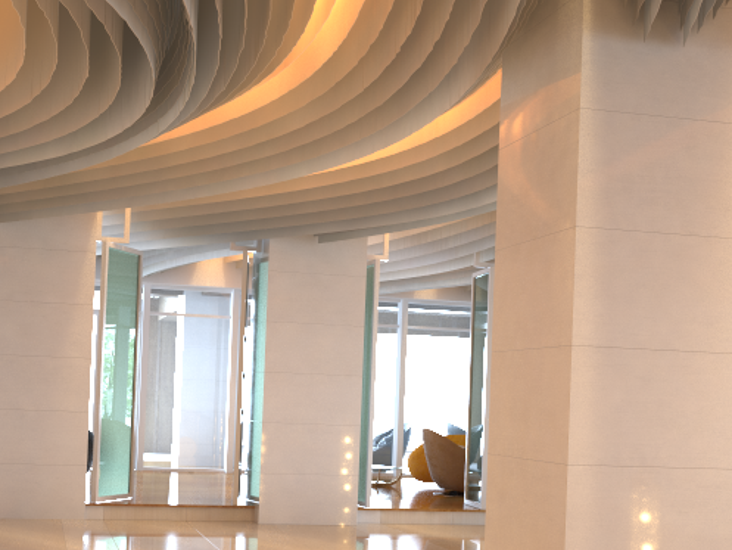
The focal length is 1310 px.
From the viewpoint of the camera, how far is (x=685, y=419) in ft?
22.8

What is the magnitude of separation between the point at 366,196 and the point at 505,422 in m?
6.70

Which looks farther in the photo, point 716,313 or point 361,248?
point 361,248

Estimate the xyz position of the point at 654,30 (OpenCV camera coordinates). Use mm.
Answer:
(1545, -1302, 7093)

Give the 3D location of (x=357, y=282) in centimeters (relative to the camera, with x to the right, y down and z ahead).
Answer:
(-11, 10, 1647)

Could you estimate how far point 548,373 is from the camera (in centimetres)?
711

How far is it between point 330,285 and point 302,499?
269cm

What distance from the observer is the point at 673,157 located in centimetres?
706

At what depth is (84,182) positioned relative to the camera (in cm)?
1411

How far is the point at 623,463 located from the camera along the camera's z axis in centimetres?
685

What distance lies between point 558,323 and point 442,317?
1775 centimetres

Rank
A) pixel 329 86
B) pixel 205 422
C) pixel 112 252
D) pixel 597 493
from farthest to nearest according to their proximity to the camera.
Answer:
pixel 205 422 → pixel 112 252 → pixel 329 86 → pixel 597 493

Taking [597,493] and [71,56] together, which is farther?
[71,56]

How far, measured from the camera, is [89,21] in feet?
27.4

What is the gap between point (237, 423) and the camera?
16253 millimetres

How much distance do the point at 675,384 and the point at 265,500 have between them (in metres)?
9.70

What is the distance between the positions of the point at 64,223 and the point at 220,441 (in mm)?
8471

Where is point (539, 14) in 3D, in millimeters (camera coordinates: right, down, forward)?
(998, -1489, 7624)

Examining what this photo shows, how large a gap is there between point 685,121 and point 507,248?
4.42 feet

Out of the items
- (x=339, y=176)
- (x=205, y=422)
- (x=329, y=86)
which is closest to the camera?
(x=329, y=86)

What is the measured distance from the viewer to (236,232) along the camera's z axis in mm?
16537

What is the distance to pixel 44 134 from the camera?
10.9 metres

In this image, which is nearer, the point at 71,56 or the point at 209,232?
the point at 71,56
